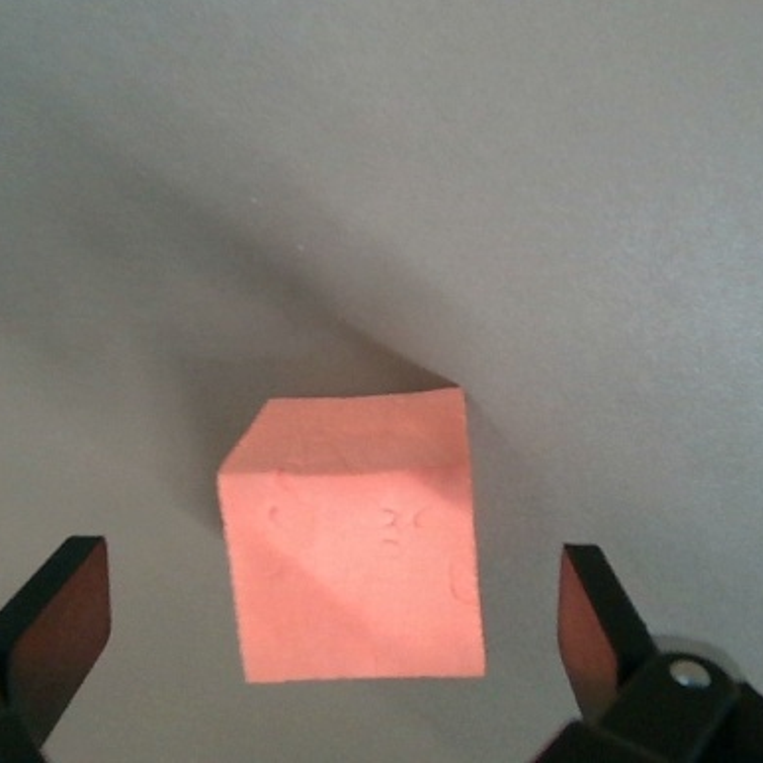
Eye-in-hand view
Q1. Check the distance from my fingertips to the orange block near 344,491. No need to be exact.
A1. 1 in

